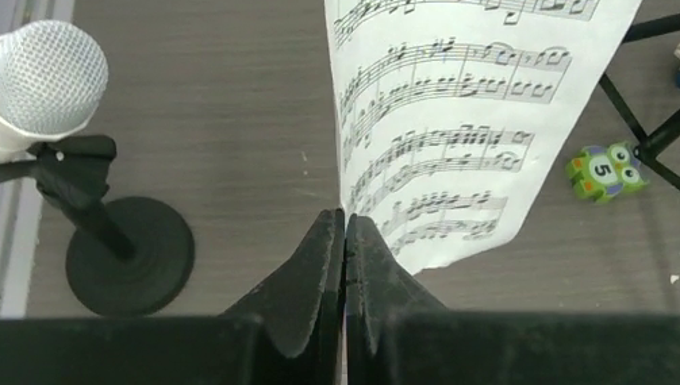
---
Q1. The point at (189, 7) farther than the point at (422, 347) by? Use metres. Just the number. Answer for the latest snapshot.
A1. 0.598

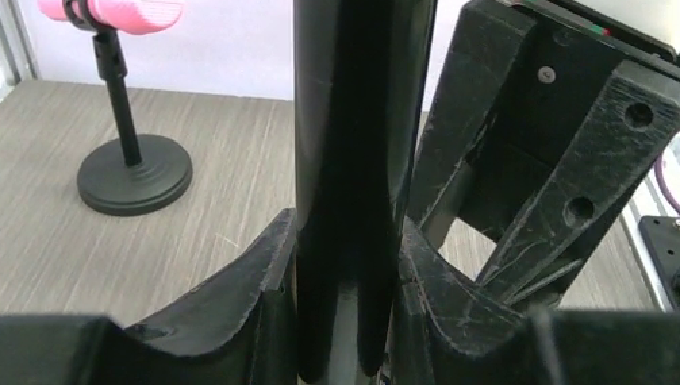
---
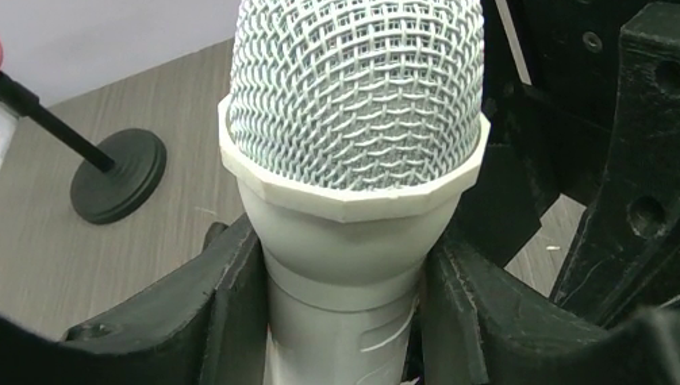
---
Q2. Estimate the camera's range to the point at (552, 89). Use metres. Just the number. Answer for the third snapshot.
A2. 0.167

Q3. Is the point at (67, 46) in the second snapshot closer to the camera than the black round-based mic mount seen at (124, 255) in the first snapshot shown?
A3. no

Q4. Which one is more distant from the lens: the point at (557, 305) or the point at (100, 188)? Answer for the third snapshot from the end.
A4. point at (557, 305)

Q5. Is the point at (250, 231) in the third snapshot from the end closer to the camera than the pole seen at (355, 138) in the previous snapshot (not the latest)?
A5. no

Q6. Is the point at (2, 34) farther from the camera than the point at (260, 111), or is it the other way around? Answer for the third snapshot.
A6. point at (2, 34)

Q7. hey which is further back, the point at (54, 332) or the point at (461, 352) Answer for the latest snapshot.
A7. point at (54, 332)

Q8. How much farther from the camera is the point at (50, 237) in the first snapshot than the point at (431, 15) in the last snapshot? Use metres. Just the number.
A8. 0.449

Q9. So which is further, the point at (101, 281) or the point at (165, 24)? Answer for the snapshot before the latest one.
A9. point at (101, 281)

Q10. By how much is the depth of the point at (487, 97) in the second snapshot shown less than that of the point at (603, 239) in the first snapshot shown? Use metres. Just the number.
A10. 0.376

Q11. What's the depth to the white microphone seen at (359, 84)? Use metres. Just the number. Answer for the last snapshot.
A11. 0.084

